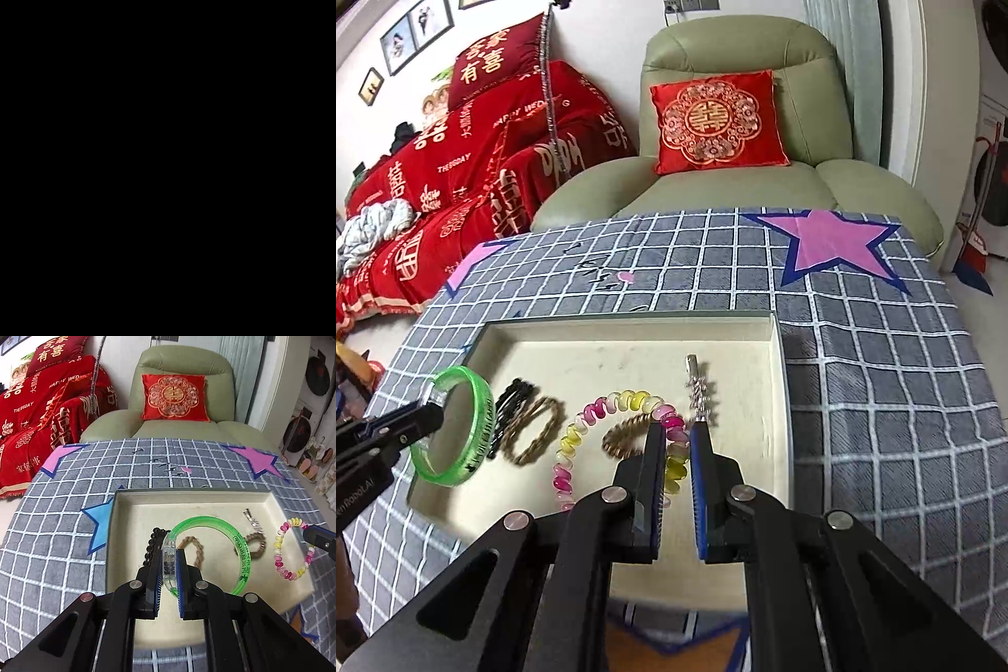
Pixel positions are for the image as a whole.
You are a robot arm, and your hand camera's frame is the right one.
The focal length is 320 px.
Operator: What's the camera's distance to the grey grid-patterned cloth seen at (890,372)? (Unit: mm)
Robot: 223 millimetres
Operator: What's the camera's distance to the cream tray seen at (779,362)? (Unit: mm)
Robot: 216 millimetres
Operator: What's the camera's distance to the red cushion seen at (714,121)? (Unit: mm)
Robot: 791 millimetres
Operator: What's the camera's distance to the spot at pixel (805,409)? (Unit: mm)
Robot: 219 millimetres
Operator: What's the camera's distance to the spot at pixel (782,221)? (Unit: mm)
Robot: 395 millimetres
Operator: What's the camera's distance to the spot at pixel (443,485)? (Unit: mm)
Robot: 136 millimetres
